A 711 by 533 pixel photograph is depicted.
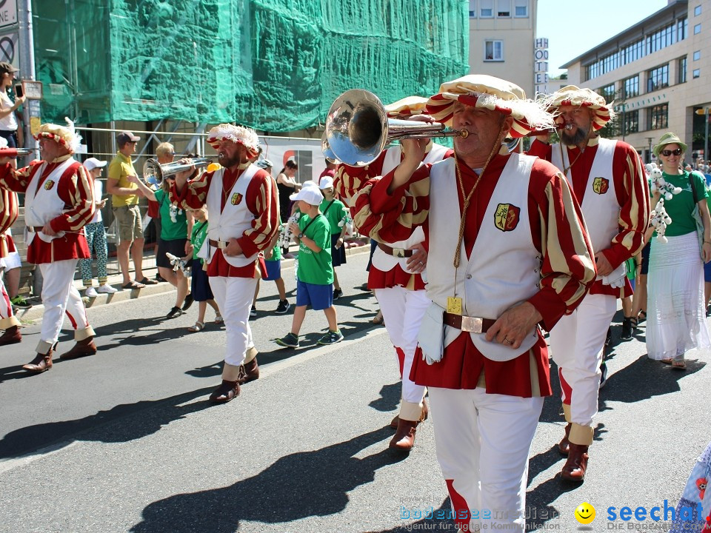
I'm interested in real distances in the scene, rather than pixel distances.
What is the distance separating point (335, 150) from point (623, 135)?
225ft

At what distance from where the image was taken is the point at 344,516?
3.73 metres

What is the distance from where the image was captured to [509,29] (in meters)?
47.0

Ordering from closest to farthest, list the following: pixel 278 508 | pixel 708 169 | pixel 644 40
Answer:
1. pixel 278 508
2. pixel 708 169
3. pixel 644 40

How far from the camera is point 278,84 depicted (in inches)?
635

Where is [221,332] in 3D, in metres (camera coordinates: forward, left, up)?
(8.13, 1.52, -0.75)

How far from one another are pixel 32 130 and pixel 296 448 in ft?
21.2

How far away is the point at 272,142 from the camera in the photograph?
15689 mm

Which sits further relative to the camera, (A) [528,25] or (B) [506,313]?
(A) [528,25]

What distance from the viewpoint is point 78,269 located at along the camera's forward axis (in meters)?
10.4

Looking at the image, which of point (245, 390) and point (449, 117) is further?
point (245, 390)

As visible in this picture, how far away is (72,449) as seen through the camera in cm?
461

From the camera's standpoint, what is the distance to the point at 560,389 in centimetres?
601

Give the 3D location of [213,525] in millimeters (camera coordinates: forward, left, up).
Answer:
(3616, 719, -1312)

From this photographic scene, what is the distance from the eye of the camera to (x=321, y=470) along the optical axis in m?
4.30

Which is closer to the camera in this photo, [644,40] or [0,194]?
[0,194]

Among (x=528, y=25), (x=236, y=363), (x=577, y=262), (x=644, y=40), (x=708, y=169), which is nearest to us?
(x=577, y=262)

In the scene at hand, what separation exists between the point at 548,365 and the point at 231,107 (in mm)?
12389

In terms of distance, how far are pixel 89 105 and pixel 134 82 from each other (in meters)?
0.86

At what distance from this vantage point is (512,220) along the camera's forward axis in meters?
2.90

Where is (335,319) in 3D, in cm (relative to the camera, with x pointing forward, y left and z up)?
(756, 22, -56)

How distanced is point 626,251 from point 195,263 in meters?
5.29

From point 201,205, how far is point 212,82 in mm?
8727
